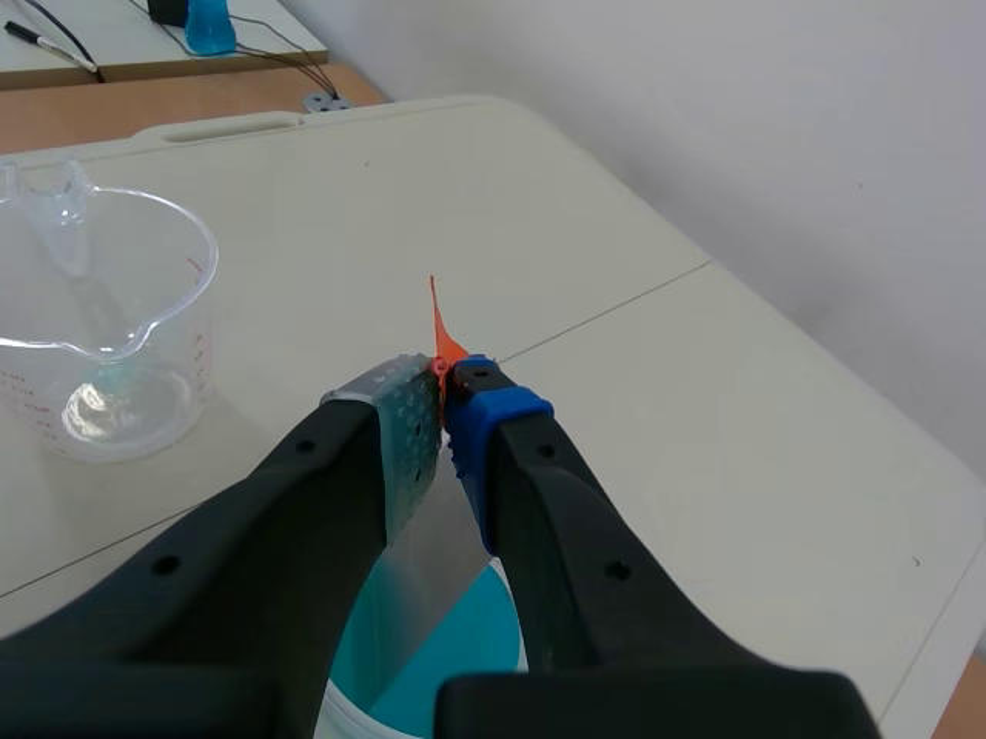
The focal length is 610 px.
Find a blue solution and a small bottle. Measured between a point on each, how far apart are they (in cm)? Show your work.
Blue solution: at (478, 639), depth ~ 23.9 cm
Small bottle: at (210, 34), depth ~ 86.1 cm
Gap in the image plane ~ 71.9 cm
Depth gap = 86.1 - 23.9 = 62.2 cm
Distance = sqrt(gap in the image plane**2 + depth gap**2) = sqrt(71.9**2 + 62.2**2) = 95.1 cm
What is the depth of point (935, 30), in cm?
43.2
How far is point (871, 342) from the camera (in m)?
0.55
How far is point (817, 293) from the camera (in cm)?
57.0
